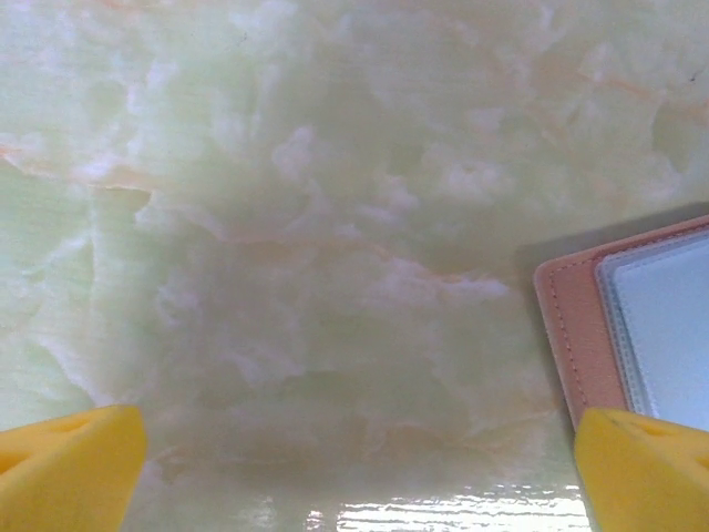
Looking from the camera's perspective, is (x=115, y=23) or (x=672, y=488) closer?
(x=672, y=488)

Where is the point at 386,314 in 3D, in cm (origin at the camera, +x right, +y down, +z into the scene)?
(0.9, 1.3, 12.1)

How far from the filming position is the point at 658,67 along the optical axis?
12.8 cm

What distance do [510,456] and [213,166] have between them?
0.12 meters

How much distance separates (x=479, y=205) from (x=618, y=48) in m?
0.06

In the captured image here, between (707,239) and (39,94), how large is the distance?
0.19 m

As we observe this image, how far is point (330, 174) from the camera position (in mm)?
122

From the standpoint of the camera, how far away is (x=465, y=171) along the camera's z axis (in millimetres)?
124

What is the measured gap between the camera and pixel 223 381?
0.12 m

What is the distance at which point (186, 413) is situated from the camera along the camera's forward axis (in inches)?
4.60

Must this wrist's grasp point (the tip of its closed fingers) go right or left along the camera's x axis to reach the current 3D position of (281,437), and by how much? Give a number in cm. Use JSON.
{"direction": "left", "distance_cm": 2.1}

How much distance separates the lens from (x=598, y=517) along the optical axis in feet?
0.28

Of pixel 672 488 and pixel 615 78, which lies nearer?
pixel 672 488

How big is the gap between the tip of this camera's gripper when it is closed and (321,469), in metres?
0.04

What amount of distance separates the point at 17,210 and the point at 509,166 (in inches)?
5.40

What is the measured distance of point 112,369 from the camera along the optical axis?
11.6 cm

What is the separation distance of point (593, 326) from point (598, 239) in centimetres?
2.5

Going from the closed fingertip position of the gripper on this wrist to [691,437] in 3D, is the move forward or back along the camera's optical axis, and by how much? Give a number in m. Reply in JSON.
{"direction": "back", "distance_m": 0.021}

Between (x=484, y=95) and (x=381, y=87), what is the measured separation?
0.03 metres

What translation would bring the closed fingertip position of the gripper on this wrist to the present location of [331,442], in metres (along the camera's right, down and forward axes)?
(-0.007, 0.018, 0.023)

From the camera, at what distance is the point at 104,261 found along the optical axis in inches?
4.64

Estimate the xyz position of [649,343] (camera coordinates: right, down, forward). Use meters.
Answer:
(0.080, 0.021, 0.117)

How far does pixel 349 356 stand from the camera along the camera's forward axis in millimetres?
120

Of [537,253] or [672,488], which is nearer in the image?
[672,488]

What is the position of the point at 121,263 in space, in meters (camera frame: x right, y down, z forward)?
(-0.064, -0.001, 0.118)
